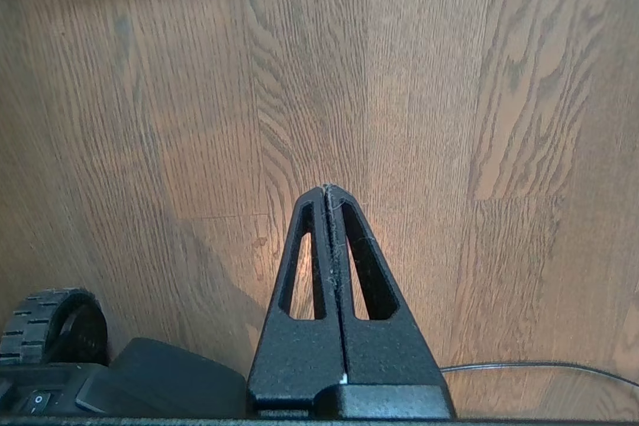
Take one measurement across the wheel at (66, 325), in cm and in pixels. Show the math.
Physical size ≈ 12.0 cm
Edges: (6, 327), (106, 325)
Size in the image = √((106 − 6)² + (327 − 325)²) = 100 px
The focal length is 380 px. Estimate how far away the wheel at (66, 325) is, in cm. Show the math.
Depth = focal length × physical size ÷ size in the image = 380 × 12.0 ÷ 100 = 45.6 cm
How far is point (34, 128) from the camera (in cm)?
44.6
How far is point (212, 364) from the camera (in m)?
0.545
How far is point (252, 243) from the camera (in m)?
0.500
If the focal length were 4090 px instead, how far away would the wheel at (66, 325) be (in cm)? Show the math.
Depth = focal length × physical size ÷ size in the image = 4090 × 12.0 ÷ 100 = 490.8 cm
